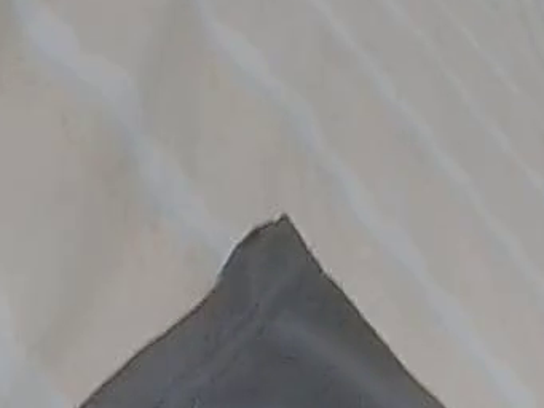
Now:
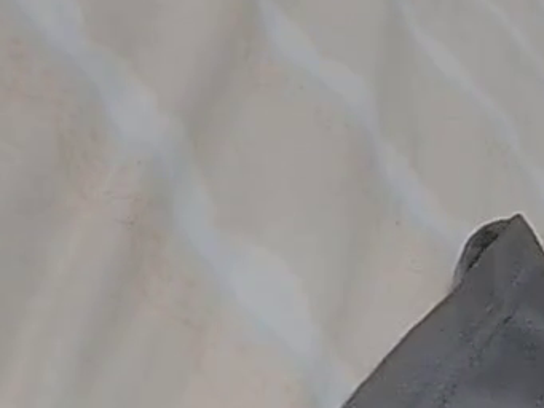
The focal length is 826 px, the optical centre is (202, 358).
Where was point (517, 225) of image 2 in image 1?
[282, 227]
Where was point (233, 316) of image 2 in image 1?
out of view
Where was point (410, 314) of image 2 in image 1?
[150, 328]
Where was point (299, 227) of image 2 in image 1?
[18, 236]
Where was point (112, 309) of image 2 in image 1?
out of view
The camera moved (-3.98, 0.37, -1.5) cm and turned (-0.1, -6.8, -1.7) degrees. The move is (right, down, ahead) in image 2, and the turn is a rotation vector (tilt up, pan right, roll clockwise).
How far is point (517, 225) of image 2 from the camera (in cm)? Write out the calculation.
Match in image 1: (282, 227)
Lens distortion: too large to triangulate
Depth ≈ 21.5 cm
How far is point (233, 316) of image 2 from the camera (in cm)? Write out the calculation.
Match in image 1: out of view, so can't triangulate
Depth ≈ 16.6 cm
